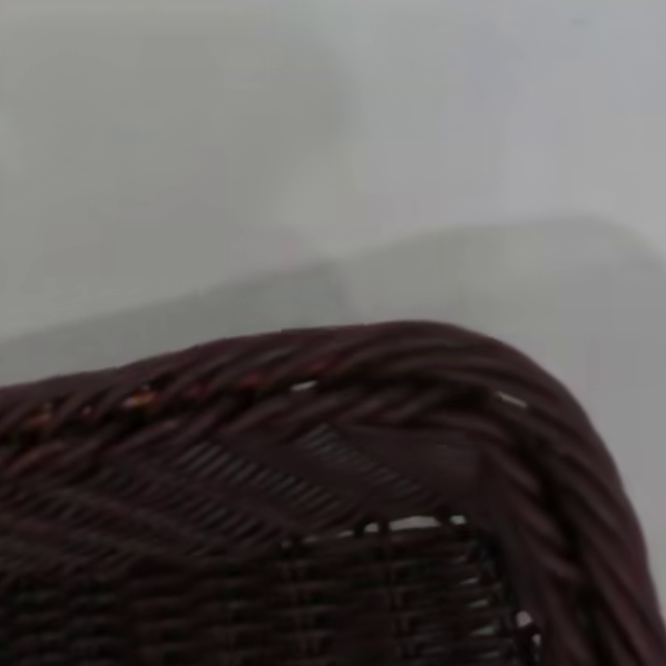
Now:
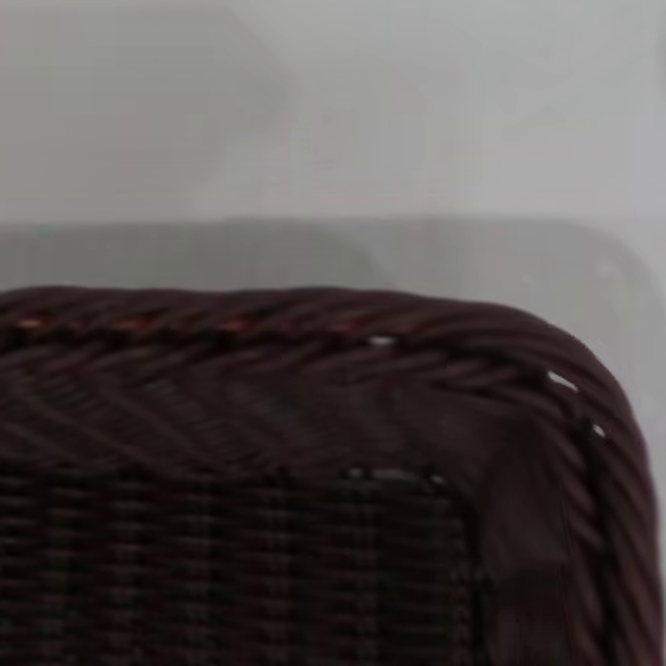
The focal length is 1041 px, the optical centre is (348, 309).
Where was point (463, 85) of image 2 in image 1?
[470, 170]
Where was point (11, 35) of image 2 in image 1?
[15, 124]
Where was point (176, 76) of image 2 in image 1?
[180, 164]
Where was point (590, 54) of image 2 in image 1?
[602, 136]
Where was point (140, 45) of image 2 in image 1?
[144, 133]
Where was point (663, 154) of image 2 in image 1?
out of view
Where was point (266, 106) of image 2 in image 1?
[270, 193]
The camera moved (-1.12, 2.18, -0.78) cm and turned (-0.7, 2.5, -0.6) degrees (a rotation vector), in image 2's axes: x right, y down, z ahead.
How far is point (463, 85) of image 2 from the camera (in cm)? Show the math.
In image 1: (470, 170)
Lens distortion: small
Corrected for the turn = (470, 170) rotated by (0.7, -2.5, 0.6) degrees = (426, 159)
Parallax in y = 159 - 85 = 74 px
Pixels from centre = 159 - 309 = -150 px
Depth = (focal length * move down - pixels from centre * move ahead) / parallax = (1041 * 2.18 - (-150) * (-0.78)) / 74 = (2269.38 - 117) / 74 = 2152.38 / 74 = 29.1 cm
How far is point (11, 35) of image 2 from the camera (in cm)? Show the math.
In image 1: (15, 124)
Lens distortion: small
Corrected for the turn = (15, 124) rotated by (0.7, -2.5, 0.6) degrees = (-35, 104)
Parallax in y = 104 - 35 = 69 px
Pixels from centre = 104 - 309 = -205 px
Depth = (focal length * move down - pixels from centre * move ahead) / parallax = (1041 * 2.18 - (-205) * (-0.78)) / 69 = (2269.38 - 159.9) / 69 = 2109.48 / 69 = 30.6 cm
